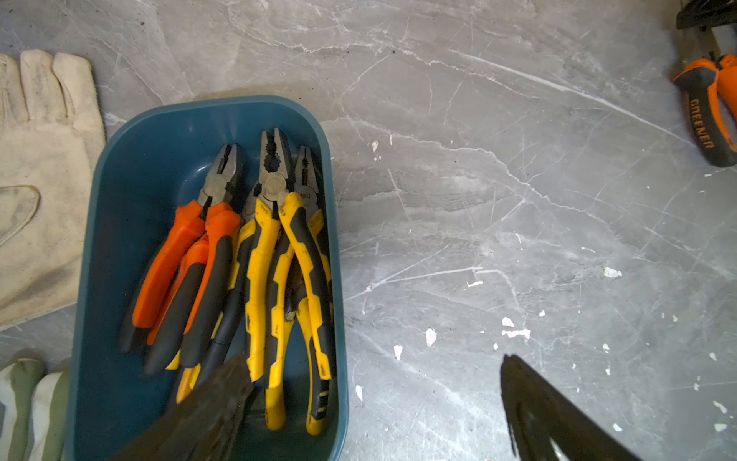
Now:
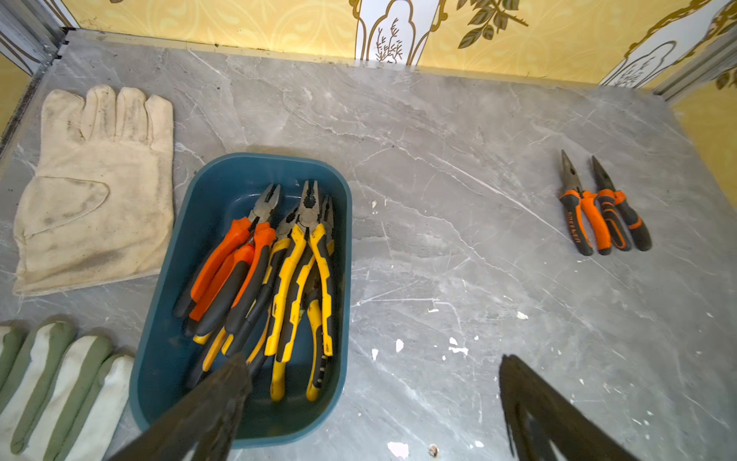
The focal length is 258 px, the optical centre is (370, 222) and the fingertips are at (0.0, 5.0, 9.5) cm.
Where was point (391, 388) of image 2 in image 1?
[425, 393]
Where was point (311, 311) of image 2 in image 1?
[301, 314]
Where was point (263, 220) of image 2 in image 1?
[217, 200]
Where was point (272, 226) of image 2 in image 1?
[232, 206]
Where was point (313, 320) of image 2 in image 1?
[304, 328]
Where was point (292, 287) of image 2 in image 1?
[269, 287]
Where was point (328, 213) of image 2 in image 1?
[307, 173]
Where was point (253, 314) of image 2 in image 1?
[224, 331]
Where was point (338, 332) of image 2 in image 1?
[333, 347]
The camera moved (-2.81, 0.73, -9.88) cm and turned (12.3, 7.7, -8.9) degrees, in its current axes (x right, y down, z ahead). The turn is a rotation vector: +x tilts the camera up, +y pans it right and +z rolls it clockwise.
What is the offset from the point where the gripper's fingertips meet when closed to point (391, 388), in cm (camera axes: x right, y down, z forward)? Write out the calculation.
In image 1: (425, 393)
Lens distortion: small
Without the rotation = (425, 393) rotated by (-12.3, -7.7, 8.9) degrees = (360, 489)
Disparity in y = 489 − 388 = 101 px
Pixels from centre = 489 − 222 = 267 px
Depth = (focal length × move down − pixels from centre × move ahead) / disparity = (258 × 0.73 − 267 × (-9.88)) / 101 = (188.34 − (-2637.96)) / 101 = 2826.3 / 101 = 28.0 cm
Right of the camera ≈ 2.2 cm
Down from the camera ≈ 16.8 cm
Offset = (right, down, depth) − fingertips = (2.2, 16.8, 28.0) − (0.0, 5.0, 9.5) = (2.2, 11.8, 18.5) cm
Between the fingers? no
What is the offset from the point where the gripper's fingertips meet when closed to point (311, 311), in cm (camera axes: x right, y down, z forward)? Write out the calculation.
In image 1: (301, 314)
Lens distortion: small
Without the rotation = (301, 314) rotated by (-12.3, -7.7, 8.9) degrees = (232, 373)
Disparity in x = 232 − 311 = -79 px
Pixels from centre = 232 − 370 = -138 px
Depth = (focal length × move right − pixels from centre × move ahead) / disparity = (258 × (-2.81) − (-138) × (-9.88)) / (-79) = (-724.98 − 1363.44) / (-79) = -2088.42 / (-79) = 26.4 cm
Right of the camera ≈ -6.0 cm
Down from the camera ≈ 8.5 cm
Offset = (right, down, depth) − fingertips = (-6.0, 8.5, 26.4) − (0.0, 5.0, 9.5) = (-6.0, 3.5, 16.9) cm
Between the fingers? no
